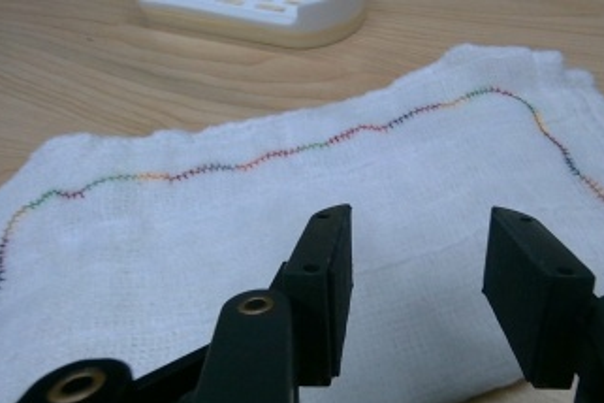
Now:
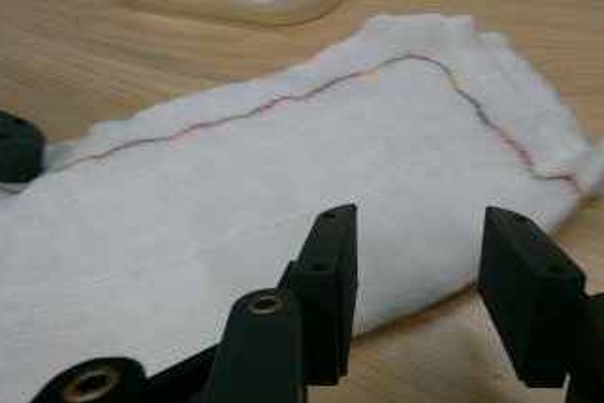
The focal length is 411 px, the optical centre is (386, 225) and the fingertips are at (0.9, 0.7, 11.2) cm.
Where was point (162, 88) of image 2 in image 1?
[181, 113]
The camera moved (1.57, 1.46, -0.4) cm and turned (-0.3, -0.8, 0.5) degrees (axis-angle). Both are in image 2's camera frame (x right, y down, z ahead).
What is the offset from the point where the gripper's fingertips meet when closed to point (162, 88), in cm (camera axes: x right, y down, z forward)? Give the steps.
Same point in image 1: (181, 113)
Lens distortion: small
Without the rotation = (181, 113) rotated by (0.3, 0.8, -0.5) degrees = (187, 113)
Shift in x = 187 − 162 = 25 px
Pixels from centre = 187 − 386 = -199 px
Depth = (focal length × move right − pixels from centre × move ahead) ÷ shift = (411 × 1.57 − (-199) × (-0.4)) ÷ 25 = (645.27 − 79.6) ÷ 25 = 565.67 ÷ 25 = 22.6 cm
Right of the camera ≈ -12.5 cm
Down from the camera ≈ -7.6 cm
Offset = (right, down, depth) − fingertips = (-12.5, -7.6, 22.6) − (0.9, 0.7, 11.2) = (-13.4, -8.3, 11.4) cm
Between the fingers? no
